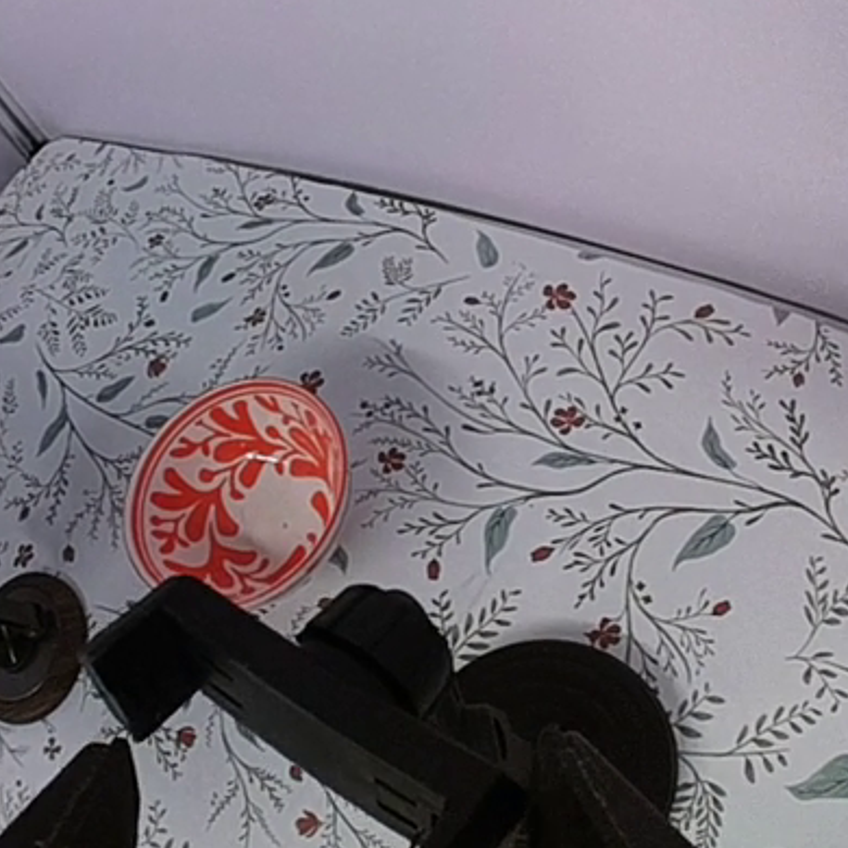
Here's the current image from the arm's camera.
Input: How far ahead along the tool axis is the low stand seen at (x=29, y=631) from the TCP, in millimetres?
Output: 226 millimetres
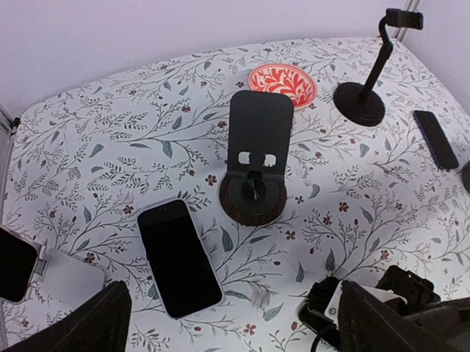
Input: How far ahead along the tool axis is the phone stand seen at (x=253, y=194) from the TCP, in millimetres?
Output: 228 millimetres
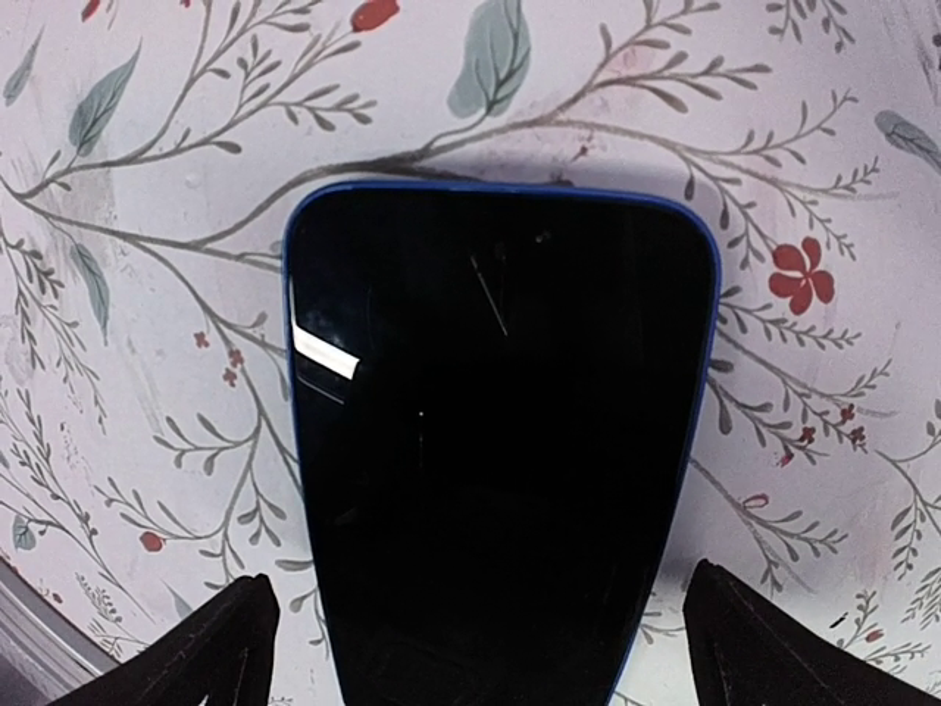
Input: How far ahead along the tool axis is the dark phone seen at (x=497, y=349) from the TCP, in millimetres?
Output: 10 millimetres
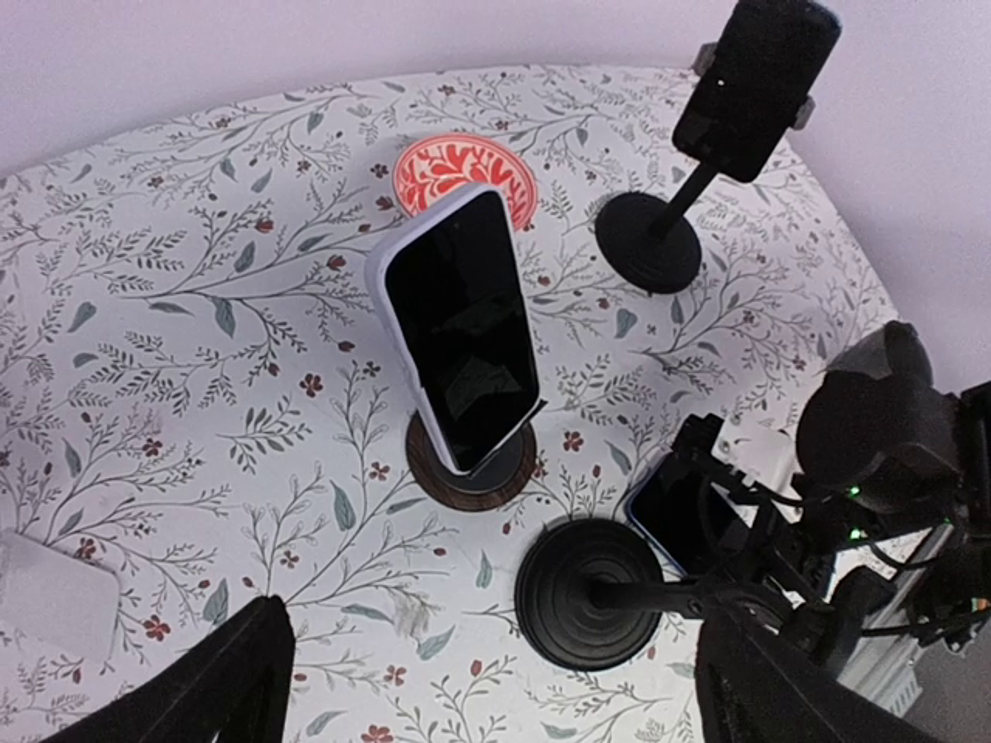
Input: How far ahead along the tool axis is the phone seen at (x=442, y=277) from the TCP, in millimetres?
Output: 149 millimetres
